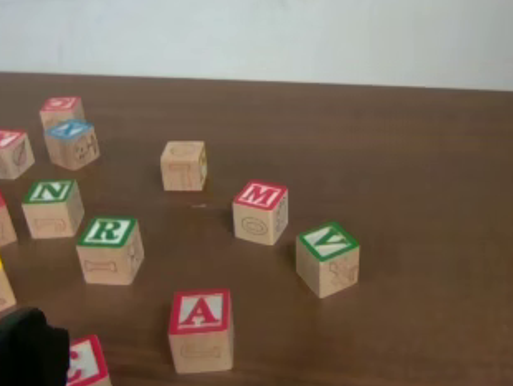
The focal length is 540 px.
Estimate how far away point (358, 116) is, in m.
0.554
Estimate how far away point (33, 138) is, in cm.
51.1
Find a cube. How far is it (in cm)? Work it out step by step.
Pixel: (262, 202)
Edges: (259, 183), (259, 242)
Size in pixels = 242 − 183 = 59 px
True size ≈ 4.2 cm
Depth = focal length × true size / size in pixels = 540 × 4.2 / 59 = 38.4 cm
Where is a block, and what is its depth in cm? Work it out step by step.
Pixel: (199, 322)
Edges: (201, 290), (201, 371)
Size in pixels = 371 − 290 = 81 px
True size ≈ 4.2 cm
Depth = focal length × true size / size in pixels = 540 × 4.2 / 81 = 28.0 cm
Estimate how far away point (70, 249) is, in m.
0.373
